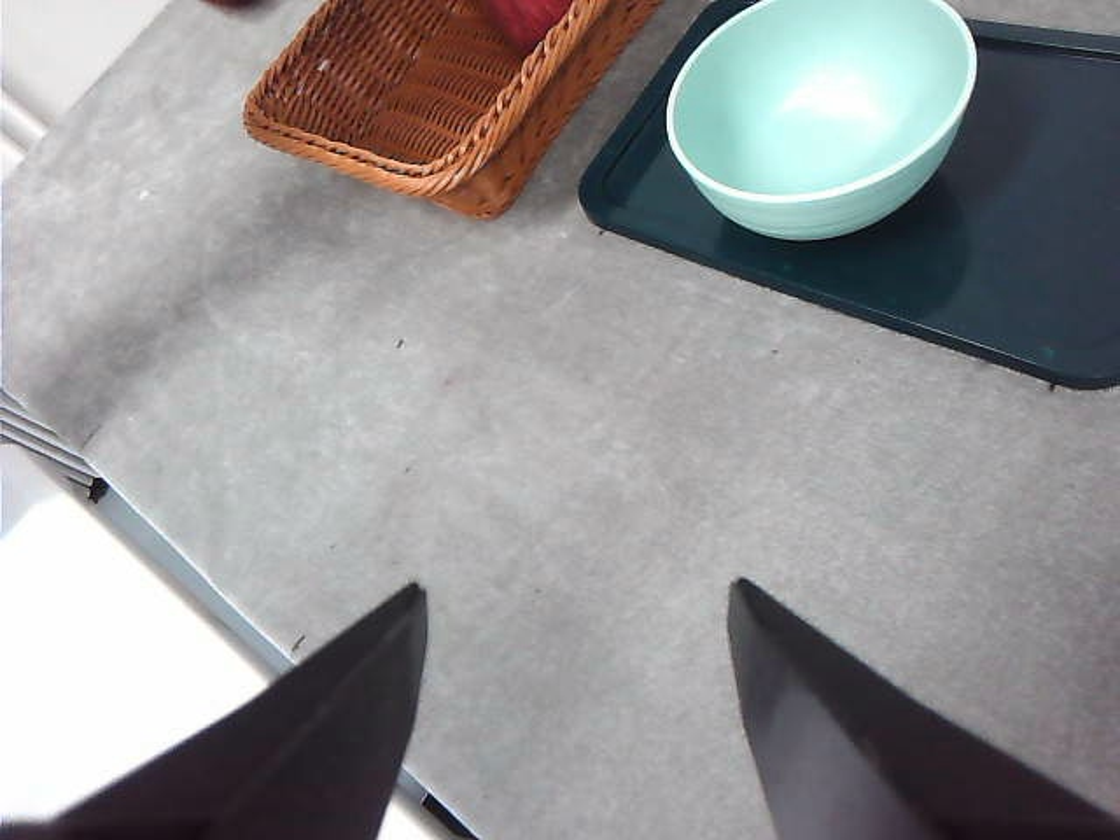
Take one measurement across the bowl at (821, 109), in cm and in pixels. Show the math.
Real size ≈ 11.5 cm
Edges: (665, 120), (961, 120)
Size in the image = 961 - 665 = 296 px
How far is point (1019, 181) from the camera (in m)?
0.331
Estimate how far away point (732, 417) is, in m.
0.333
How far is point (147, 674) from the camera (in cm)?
38.4
